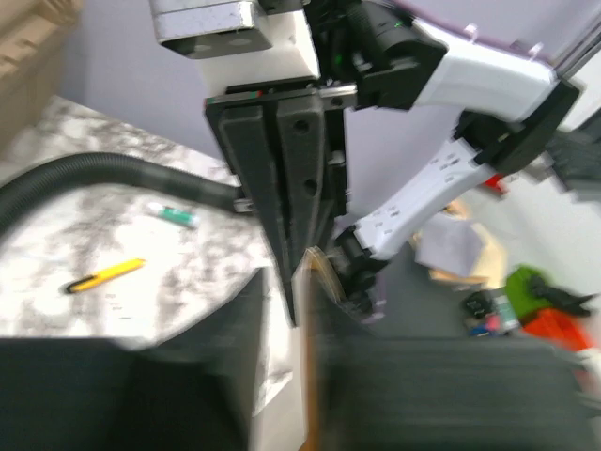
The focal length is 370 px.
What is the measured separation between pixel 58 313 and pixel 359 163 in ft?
2.056

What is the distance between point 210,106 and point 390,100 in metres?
0.146

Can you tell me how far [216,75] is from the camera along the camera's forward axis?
0.592 ft

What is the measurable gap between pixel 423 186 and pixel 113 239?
447 millimetres

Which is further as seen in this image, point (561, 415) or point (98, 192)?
point (98, 192)

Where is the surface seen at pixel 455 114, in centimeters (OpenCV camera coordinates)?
(31.0, -23.6, 74.6)

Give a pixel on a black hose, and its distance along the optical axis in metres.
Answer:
(94, 174), 0.555 metres

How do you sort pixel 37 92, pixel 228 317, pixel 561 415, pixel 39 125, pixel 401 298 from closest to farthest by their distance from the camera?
pixel 561 415
pixel 228 317
pixel 37 92
pixel 39 125
pixel 401 298

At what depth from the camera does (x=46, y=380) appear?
0.102 feet

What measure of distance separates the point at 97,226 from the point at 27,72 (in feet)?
0.690

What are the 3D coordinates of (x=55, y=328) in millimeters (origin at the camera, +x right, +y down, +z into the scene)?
(-284, 113, 418)

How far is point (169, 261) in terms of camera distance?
0.552 metres

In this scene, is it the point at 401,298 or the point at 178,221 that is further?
the point at 401,298

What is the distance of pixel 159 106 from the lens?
0.715 m

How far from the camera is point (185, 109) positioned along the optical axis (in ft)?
2.371

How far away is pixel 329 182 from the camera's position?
0.742ft

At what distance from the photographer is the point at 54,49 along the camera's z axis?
534mm

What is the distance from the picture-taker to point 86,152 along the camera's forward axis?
0.554 metres
